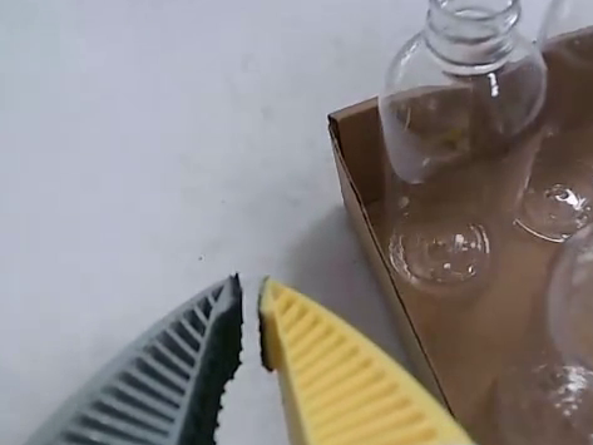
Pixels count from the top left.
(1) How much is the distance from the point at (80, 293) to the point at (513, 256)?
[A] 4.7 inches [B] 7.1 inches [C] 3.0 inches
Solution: B
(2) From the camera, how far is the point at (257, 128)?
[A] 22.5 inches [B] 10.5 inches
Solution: B
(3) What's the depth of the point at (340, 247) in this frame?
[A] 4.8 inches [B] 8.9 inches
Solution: B
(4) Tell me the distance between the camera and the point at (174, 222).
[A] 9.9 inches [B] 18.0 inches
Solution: A
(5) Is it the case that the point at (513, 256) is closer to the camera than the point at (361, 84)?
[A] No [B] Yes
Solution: B
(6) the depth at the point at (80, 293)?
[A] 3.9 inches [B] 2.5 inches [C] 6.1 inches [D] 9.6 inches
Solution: D
